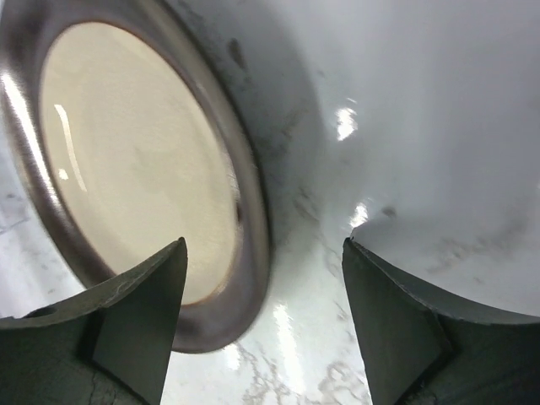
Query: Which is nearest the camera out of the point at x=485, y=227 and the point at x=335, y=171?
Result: The point at x=485, y=227
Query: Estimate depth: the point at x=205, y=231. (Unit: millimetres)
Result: About 182 mm
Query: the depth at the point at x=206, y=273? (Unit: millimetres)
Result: About 191 mm
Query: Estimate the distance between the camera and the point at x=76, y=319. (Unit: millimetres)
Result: About 66 mm
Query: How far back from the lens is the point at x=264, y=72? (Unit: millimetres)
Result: About 143 mm
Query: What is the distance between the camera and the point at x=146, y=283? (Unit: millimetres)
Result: About 99 mm
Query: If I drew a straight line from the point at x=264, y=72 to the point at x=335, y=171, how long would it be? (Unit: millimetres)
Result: About 53 mm
